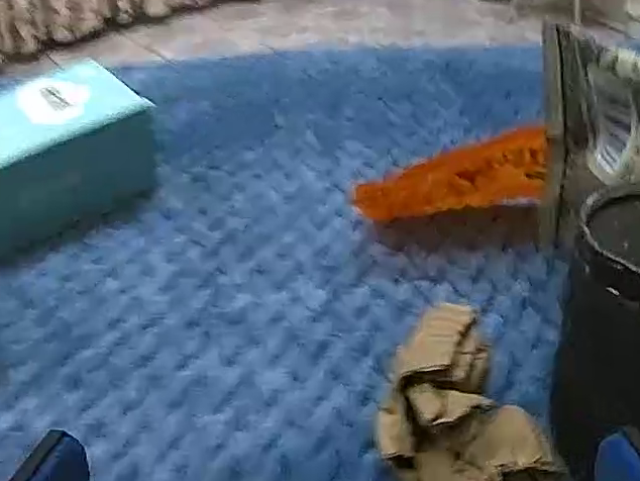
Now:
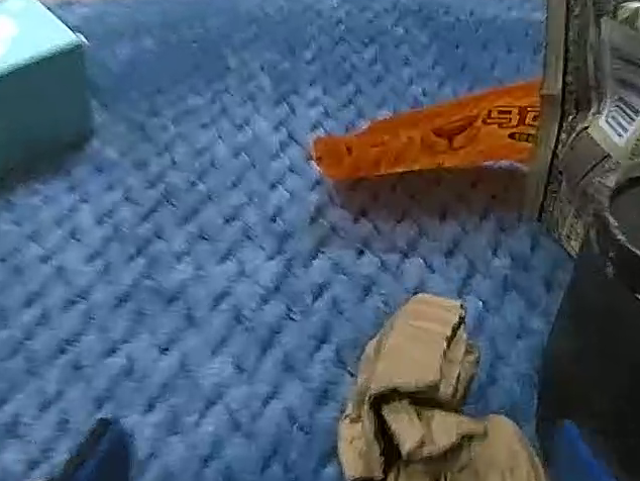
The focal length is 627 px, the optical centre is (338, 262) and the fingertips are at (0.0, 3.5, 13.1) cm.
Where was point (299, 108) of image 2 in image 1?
[342, 160]
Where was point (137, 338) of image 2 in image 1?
[206, 353]
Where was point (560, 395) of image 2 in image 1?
[567, 392]
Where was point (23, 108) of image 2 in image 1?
[98, 163]
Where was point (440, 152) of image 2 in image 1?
[464, 192]
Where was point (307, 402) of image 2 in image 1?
[351, 402]
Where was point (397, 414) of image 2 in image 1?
[419, 394]
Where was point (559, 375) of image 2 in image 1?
[566, 374]
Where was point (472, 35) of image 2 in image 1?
[497, 86]
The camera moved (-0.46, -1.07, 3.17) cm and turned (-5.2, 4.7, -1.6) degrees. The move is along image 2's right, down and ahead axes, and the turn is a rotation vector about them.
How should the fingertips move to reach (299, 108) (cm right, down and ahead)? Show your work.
Match in image 1: (342, 160)
Lens distortion: small
Corrected for the turn = (342, 160) rotated by (5.2, -4.7, 1.6) degrees = (294, 100)
Disparity in y = 100 − 108 = -8 px, too small to triangulate
Depth by eye ≈ 26.3 cm
Right of the camera ≈ -1.7 cm
Down from the camera ≈ -6.6 cm
From the fingertips = (right, down, depth) − fingertips = (-1.7, -6.6, 26.3) − (0.0, 3.5, 13.1) = (-1.7, -10.1, 13.2) cm
Between the fingers? no
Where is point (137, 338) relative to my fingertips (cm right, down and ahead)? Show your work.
Match in image 1: (206, 353)
Lens distortion: small
Corrected for the turn = (206, 353) rotated by (5.2, -4.7, 1.6) degrees = (151, 292)
Disparity in y = 292 − 338 = -46 px
Pixels from centre = 292 − 262 = 30 px
Depth = (focal length × move down − pixels from centre × move ahead) ÷ disparity = (627 × (-1.07) − 30 × 3.17) ÷ (-46) = (-670.89 − 95.1) ÷ (-46) = -765.99 ÷ (-46) = 16.7 cm
Right of the camera ≈ -5.6 cm
Down from the camera ≈ 2.1 cm
From the fingertips = (right, down, depth) − fingertips = (-5.6, 2.1, 16.7) − (0.0, 3.5, 13.1) = (-5.6, -1.4, 3.6) cm
Between the fingers? no
